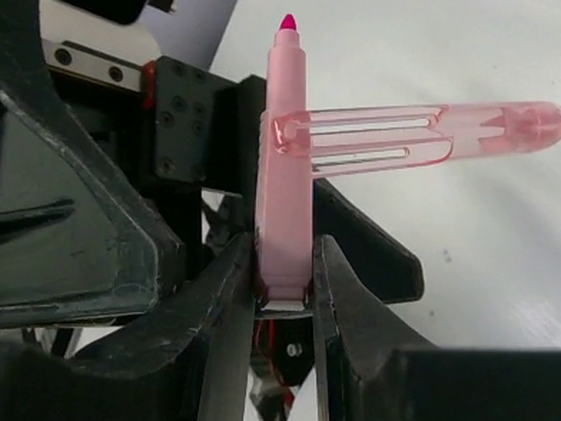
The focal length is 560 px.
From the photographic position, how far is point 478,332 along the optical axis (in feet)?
1.136

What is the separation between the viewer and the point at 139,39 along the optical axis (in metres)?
0.225

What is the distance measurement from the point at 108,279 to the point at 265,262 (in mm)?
32

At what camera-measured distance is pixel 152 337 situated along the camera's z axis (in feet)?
0.274

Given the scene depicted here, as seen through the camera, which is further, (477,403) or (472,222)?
(472,222)

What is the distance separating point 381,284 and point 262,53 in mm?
436

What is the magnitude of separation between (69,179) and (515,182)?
0.280 metres

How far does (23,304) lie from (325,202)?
97mm

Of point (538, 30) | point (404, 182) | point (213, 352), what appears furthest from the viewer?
point (404, 182)

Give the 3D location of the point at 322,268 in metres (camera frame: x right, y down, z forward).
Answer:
(0.009, 0.012, 0.115)

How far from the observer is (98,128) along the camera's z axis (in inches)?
8.21

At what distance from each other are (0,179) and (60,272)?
4.1 centimetres

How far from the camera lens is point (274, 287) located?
0.350ft

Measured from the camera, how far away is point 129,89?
0.209 metres

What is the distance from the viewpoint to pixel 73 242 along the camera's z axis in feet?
0.398

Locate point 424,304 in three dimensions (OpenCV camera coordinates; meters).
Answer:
(0.098, 0.063, 0.381)

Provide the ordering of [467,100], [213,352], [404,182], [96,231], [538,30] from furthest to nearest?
[404,182], [467,100], [538,30], [96,231], [213,352]

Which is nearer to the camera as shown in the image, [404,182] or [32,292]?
[32,292]

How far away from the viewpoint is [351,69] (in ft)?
1.498

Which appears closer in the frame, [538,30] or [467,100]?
[538,30]

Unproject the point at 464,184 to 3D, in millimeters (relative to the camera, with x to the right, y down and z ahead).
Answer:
(120, -17, 361)

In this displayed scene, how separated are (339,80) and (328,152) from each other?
0.334m

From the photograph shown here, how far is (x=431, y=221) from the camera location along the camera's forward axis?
381 mm
